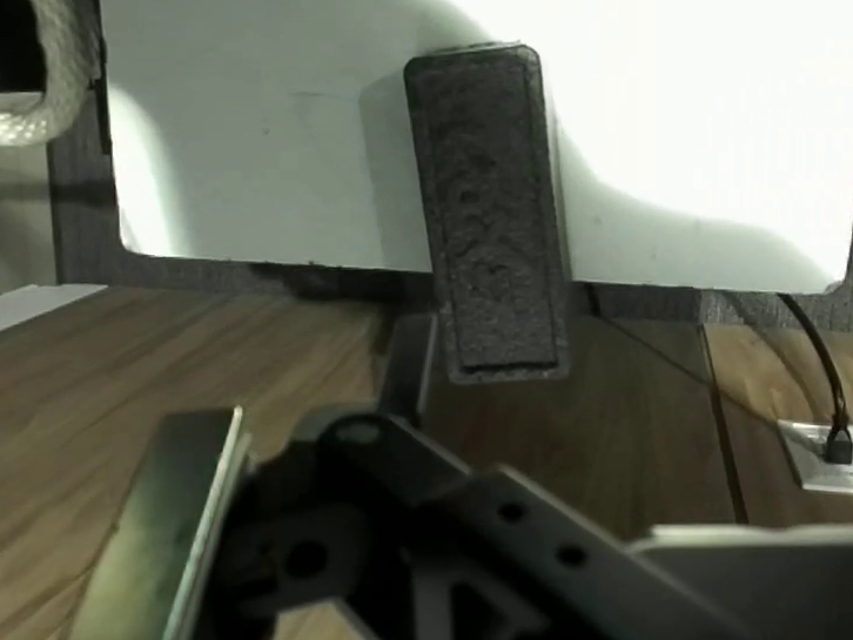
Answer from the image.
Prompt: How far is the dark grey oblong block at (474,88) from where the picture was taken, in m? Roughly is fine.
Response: 0.30

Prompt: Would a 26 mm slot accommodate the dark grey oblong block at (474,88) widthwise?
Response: nope

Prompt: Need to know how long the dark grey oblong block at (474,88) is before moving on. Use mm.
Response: 123

